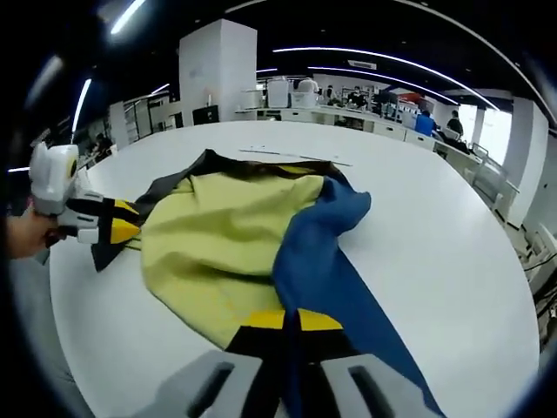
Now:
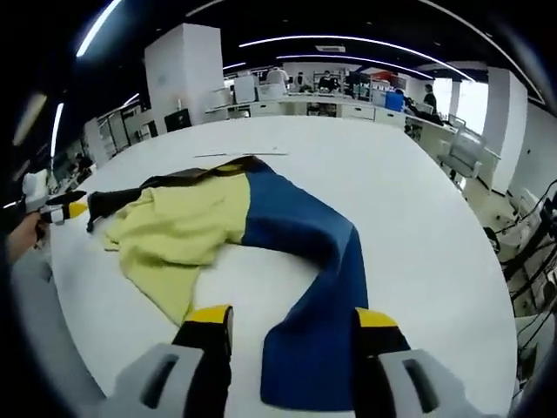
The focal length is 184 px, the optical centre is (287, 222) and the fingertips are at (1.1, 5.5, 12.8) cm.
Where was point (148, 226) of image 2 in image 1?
[183, 222]
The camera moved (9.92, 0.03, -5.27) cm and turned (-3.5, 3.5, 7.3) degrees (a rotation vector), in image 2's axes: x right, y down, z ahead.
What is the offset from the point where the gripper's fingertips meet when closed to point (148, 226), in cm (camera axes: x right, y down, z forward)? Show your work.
Same point in image 1: (183, 222)
Lens distortion: too large to triangulate
Depth ≈ 23.1 cm
Right of the camera ≈ -22.1 cm
Down from the camera ≈ 0.7 cm
Offset = (right, down, depth) - fingertips = (-22.1, 0.7, 23.1) - (1.1, 5.5, 12.8) = (-23.2, -4.8, 10.3) cm
Between the fingers? no
